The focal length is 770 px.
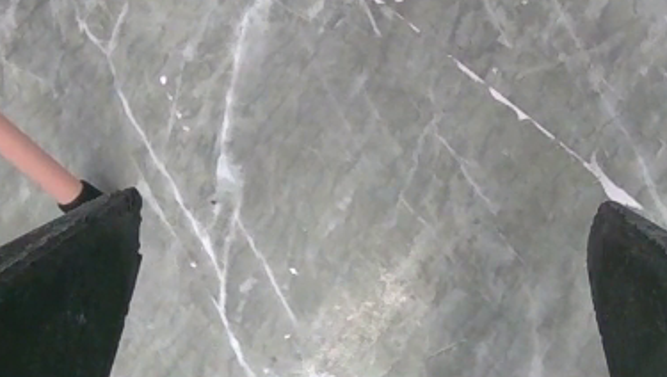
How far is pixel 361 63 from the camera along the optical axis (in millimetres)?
373

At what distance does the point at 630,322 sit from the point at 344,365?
0.809 feet

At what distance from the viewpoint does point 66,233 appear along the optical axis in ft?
0.40

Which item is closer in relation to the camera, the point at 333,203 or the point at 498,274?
the point at 498,274

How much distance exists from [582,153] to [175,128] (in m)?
0.20

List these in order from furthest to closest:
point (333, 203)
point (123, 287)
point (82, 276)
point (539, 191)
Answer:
point (333, 203), point (539, 191), point (123, 287), point (82, 276)

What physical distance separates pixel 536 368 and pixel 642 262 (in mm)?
236

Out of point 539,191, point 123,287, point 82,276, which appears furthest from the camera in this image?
point 539,191

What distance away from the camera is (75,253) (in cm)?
12.4

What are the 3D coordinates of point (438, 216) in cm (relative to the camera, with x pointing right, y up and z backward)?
(4.9, -1.2, -35.5)

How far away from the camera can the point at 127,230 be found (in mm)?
147

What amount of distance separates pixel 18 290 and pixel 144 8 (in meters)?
0.33

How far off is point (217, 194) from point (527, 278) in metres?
0.15

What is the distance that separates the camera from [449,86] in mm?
361

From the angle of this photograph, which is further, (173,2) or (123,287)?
(173,2)

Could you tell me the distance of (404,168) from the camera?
1.187 ft

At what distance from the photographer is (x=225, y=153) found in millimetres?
385

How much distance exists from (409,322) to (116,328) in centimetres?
22.3

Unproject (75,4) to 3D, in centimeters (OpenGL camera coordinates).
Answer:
(-13.8, 10.0, -41.7)

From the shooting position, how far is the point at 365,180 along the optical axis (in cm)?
36.6

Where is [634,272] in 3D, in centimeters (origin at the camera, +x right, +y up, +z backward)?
(4.8, -1.3, -12.0)

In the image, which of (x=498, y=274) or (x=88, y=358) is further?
(x=498, y=274)

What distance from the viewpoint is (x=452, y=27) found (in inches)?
14.33
